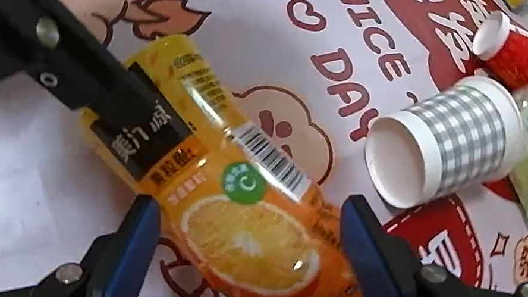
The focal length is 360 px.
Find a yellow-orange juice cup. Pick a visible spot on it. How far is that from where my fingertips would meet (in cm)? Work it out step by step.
Where the fingertips would meet: pixel (252, 207), depth ≈ 12.9 cm
Yellow-orange juice cup: pixel (243, 213), depth ≈ 11.6 cm
Ahead = object depth - fingertip depth = 11.6 - 12.9 = -1.3 cm
Right of the fingertips ≈ -0.3 cm
Down from the fingertips ≈ -0.2 cm
Total distance = sqrt(ahead^2 + right^2 + down^2) = sqrt((-1.3)^2 + (-0.3)^2 + (-0.2)^2) = 1.3 cm
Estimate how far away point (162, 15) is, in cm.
21.0
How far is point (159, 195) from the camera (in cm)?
12.3
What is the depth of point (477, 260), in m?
0.21
